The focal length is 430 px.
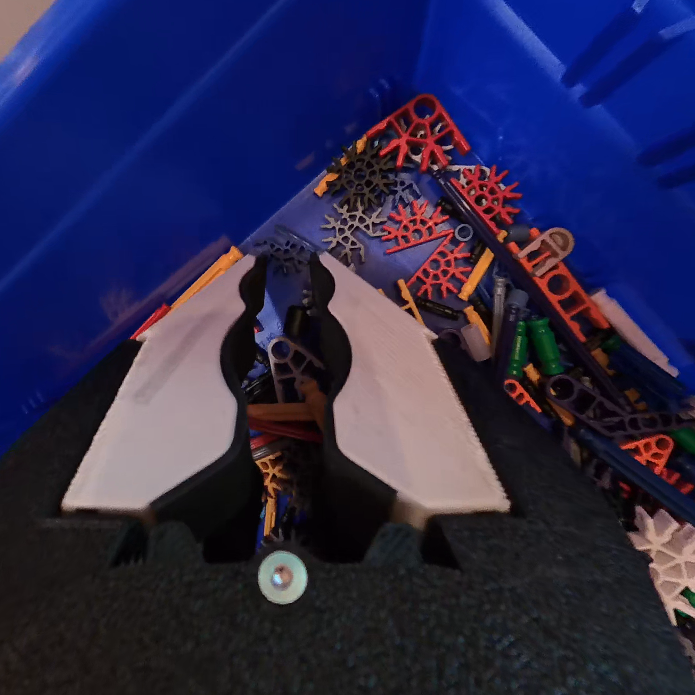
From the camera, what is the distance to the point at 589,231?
0.417 ft

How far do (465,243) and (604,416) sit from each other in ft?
0.222

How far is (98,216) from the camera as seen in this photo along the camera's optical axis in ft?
0.270

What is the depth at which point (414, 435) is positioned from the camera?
78 mm

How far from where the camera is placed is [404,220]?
0.142 metres

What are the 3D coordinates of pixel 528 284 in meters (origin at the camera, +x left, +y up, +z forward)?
(-0.054, 0.021, 0.138)

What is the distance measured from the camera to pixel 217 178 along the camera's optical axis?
102 mm

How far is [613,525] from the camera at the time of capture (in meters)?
0.069

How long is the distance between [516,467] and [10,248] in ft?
0.322

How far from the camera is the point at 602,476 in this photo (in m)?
0.148

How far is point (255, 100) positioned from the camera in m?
0.087

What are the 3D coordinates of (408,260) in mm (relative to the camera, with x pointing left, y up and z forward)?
(-20, 31, 147)

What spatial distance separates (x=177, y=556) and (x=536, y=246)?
0.124 meters

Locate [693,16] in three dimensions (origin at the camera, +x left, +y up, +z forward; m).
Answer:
(-0.051, 0.050, 0.067)

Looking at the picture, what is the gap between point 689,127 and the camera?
8.2cm
